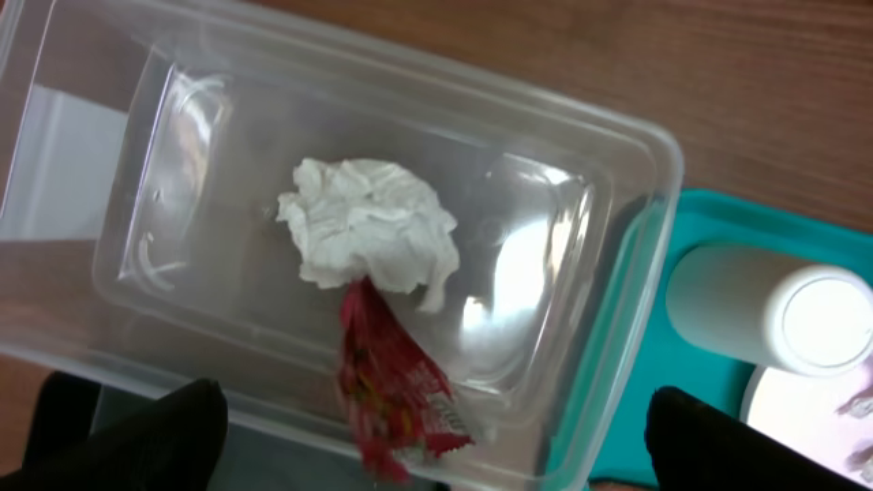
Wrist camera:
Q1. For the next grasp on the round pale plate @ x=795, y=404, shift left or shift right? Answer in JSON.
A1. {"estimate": "right"}

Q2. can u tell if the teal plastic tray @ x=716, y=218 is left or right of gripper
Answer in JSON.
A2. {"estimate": "right"}

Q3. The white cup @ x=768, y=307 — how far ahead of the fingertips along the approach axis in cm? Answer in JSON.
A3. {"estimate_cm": 11.3}

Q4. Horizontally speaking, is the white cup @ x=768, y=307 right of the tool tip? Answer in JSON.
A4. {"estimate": true}

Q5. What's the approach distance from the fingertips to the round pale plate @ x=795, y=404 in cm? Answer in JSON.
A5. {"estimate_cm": 15.1}

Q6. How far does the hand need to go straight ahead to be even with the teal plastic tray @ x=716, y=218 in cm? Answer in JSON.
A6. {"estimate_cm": 20.6}

